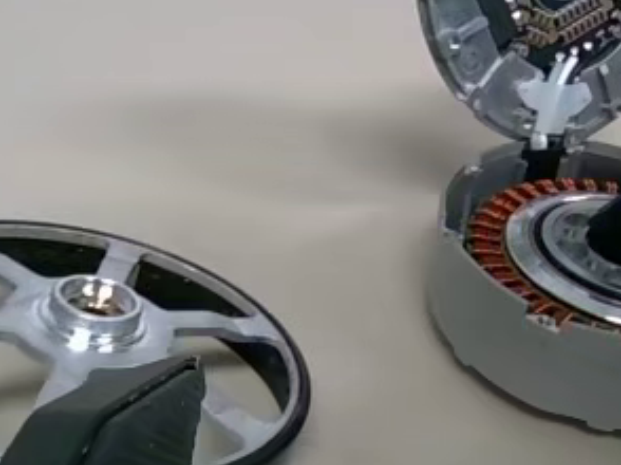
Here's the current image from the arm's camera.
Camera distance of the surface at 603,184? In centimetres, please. ~22.8 cm
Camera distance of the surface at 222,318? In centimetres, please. ~17.6 cm
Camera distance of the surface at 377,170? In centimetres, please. ~26.5 cm
